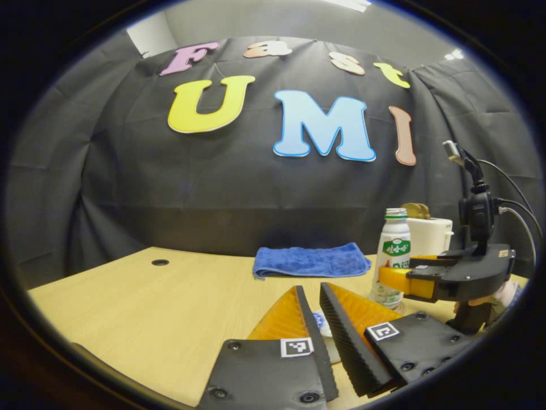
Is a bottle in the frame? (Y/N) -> Y.
